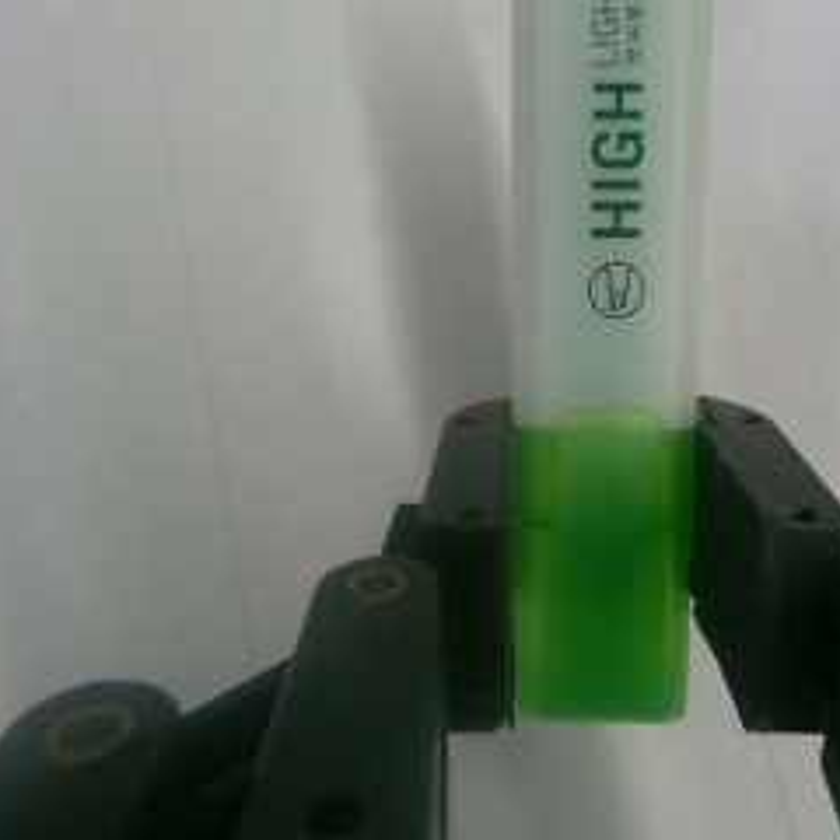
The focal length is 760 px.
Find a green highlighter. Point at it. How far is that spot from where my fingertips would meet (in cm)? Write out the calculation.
Where the fingertips would meet: pixel (594, 463), depth ≈ 11.2 cm
Green highlighter: pixel (610, 54), depth ≈ 7.7 cm
Forward = object depth − fingertip depth = 7.7 − 11.2 = -3.5 cm
Right of the fingertips ≈ -0.1 cm
Down from the fingertips ≈ -4.4 cm
Straight-line distance = √(forward² + right² + down²) = √((-3.5)² + (-0.1)² + (-4.4)²) = 5.6 cm
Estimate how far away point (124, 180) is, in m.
0.161
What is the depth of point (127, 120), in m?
0.163
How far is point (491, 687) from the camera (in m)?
0.074
